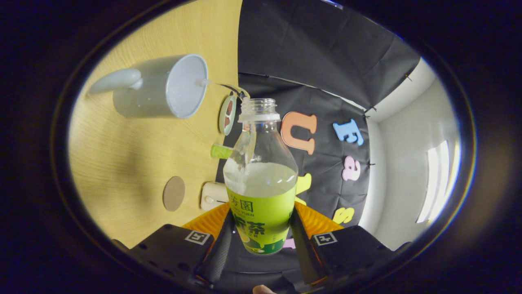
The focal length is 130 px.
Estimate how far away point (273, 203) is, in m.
0.091
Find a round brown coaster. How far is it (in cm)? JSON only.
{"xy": [173, 193], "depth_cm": 28.9}
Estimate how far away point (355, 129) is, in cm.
109.2
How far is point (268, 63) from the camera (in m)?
0.737
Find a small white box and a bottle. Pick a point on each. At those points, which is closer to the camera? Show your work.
Small white box: at (213, 196), depth: about 46.3 cm
Bottle: at (261, 179), depth: about 9.1 cm
Depths: 9.1 < 46.3
Closer: bottle
